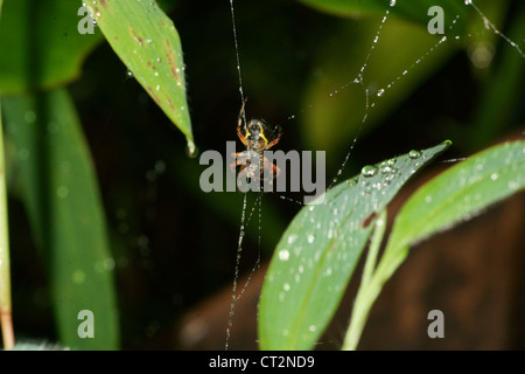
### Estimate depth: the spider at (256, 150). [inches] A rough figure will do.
The camera is 7 in from the spider at (256, 150).

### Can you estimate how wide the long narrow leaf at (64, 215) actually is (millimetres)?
I'd say 17 mm.

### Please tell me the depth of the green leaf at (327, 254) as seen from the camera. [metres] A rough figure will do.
About 0.13 m.

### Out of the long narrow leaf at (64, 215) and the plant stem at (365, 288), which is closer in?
Closer: the plant stem

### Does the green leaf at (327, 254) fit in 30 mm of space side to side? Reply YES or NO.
YES

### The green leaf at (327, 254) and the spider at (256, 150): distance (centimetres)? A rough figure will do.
The distance is about 4 cm.

